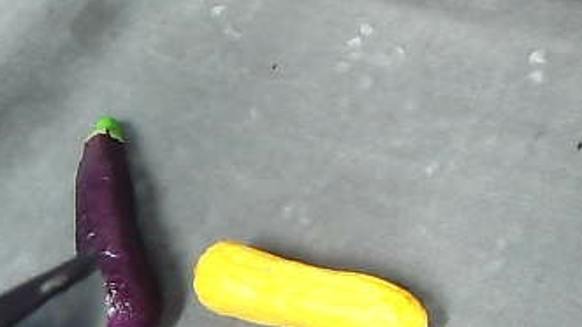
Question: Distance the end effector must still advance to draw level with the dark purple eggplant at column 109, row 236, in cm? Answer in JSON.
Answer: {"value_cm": 29.0}

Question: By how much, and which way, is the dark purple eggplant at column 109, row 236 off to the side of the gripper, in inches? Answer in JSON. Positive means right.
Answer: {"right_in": -6.2}

